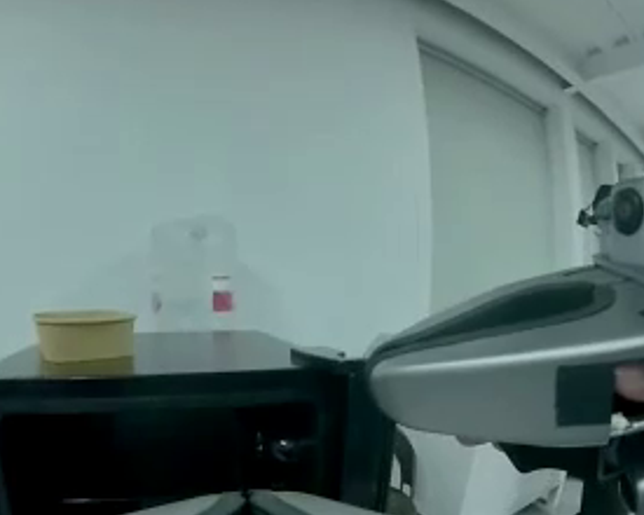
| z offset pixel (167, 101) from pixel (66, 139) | 0.166 meters |
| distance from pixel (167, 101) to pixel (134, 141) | 0.190 meters |
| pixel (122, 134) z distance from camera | 1.059 meters |
